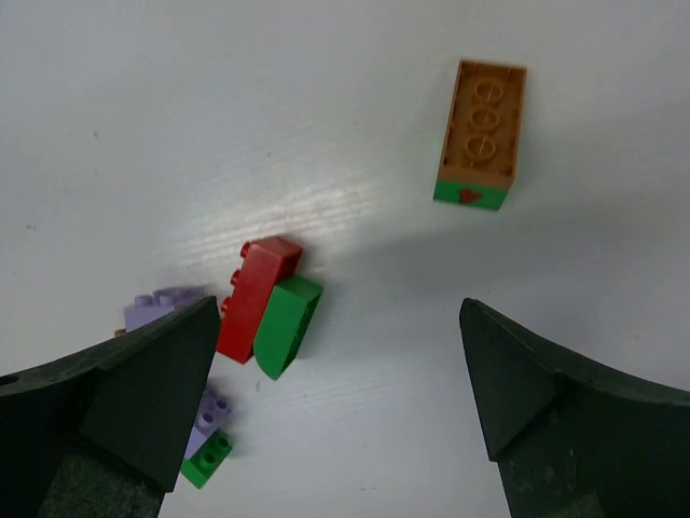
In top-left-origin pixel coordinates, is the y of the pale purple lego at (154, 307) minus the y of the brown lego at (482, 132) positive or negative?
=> positive
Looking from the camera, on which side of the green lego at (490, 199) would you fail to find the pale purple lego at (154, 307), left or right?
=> right
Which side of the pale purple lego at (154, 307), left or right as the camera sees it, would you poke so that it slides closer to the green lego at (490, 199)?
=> left
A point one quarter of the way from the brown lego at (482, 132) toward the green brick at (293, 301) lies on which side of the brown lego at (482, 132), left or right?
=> left
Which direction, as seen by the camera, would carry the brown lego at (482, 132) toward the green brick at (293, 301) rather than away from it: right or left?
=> left
